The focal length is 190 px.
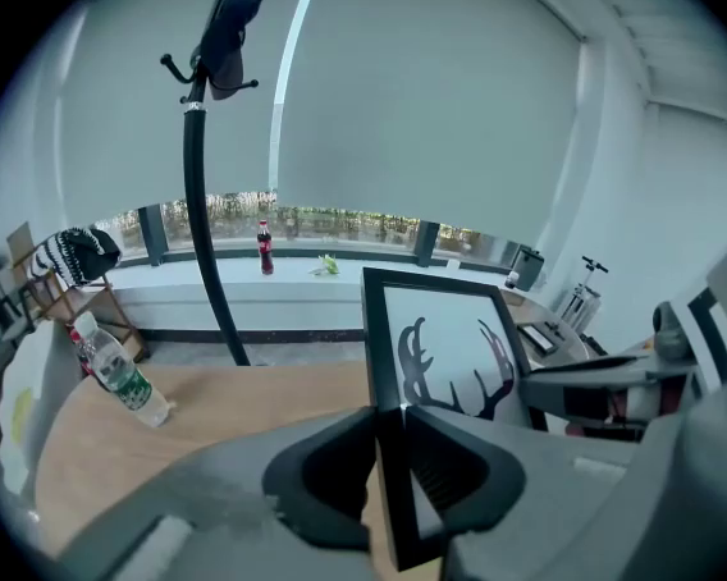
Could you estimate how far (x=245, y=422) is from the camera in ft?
0.761

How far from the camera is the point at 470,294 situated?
161mm

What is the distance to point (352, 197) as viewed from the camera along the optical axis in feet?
3.216

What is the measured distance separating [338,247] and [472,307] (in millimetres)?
1093

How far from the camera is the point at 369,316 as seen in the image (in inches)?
5.31

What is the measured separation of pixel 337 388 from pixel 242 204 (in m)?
1.188

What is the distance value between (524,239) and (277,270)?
1806 mm

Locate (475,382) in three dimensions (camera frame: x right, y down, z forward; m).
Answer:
(0.085, 0.069, 0.122)

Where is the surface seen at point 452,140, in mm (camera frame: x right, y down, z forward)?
(482, -869, 888)

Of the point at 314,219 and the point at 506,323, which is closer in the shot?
the point at 506,323

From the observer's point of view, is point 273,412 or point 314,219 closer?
point 273,412

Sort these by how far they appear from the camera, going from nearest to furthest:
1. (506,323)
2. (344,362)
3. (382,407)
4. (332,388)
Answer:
1. (382,407)
2. (506,323)
3. (332,388)
4. (344,362)

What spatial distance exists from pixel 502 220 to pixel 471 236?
0.260m

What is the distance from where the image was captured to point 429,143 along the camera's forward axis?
0.891 meters

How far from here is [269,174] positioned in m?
0.858

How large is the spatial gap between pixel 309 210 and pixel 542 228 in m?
1.746

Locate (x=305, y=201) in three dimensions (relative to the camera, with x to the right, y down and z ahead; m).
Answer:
(-0.304, -0.462, 0.951)

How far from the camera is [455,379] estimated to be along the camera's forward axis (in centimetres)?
12.2

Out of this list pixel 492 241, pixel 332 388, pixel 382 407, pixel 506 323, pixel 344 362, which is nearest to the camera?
pixel 382 407

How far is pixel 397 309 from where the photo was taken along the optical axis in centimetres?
14.1

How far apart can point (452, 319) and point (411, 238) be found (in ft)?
4.065

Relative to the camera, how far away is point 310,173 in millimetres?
891

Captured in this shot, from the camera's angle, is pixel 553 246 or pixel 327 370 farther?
pixel 553 246
